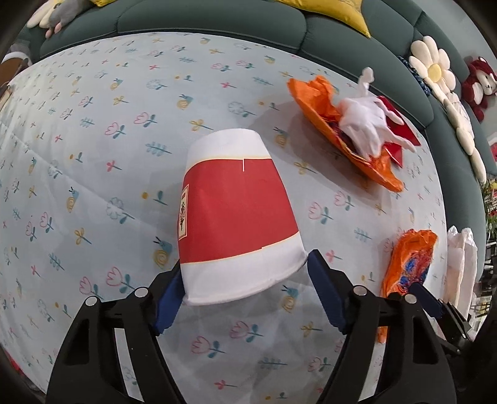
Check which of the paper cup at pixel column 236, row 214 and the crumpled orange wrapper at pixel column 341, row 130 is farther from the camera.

The crumpled orange wrapper, by depth.

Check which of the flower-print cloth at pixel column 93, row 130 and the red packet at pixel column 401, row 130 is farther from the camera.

The red packet, by depth.

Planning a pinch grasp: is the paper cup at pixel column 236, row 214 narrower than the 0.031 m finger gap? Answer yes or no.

No

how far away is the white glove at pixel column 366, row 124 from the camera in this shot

12.9 cm from the camera.

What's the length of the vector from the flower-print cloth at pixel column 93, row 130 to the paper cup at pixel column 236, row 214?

Somewhere around 16.6 cm.

